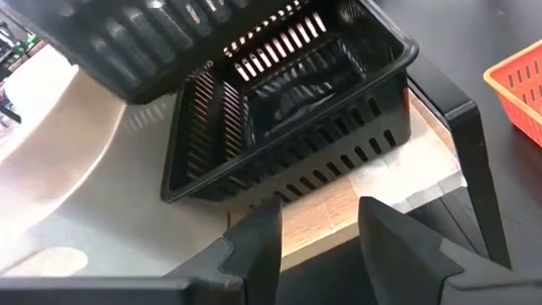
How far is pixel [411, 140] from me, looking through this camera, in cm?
14.7 cm.

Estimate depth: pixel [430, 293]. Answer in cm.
6.0 cm.

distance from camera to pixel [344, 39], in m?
0.219 m.

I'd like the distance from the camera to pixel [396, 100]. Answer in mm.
121 mm.

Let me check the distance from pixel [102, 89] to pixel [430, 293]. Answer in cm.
13.6 cm.

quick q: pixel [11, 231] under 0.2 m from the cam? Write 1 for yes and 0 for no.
1

